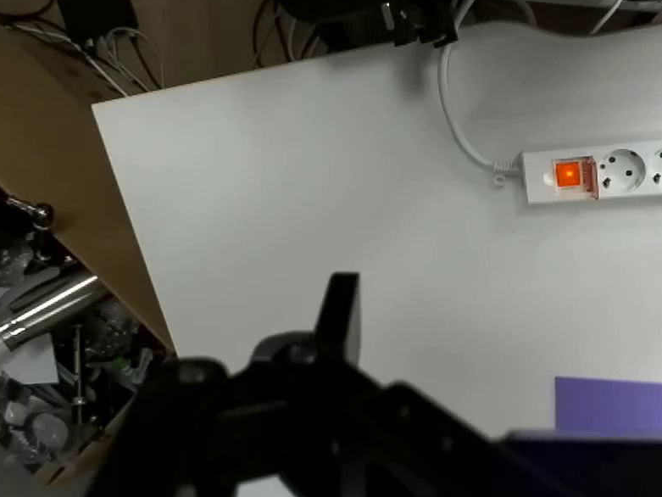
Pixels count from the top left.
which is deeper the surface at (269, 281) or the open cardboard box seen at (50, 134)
The open cardboard box seen at (50, 134)
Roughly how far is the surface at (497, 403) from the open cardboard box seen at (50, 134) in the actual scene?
126.4 centimeters
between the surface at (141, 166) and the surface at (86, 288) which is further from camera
The surface at (86, 288)
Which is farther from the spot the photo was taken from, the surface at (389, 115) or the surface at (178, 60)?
The surface at (178, 60)
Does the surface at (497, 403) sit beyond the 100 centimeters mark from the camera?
No
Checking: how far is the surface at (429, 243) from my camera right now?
64.2 centimeters
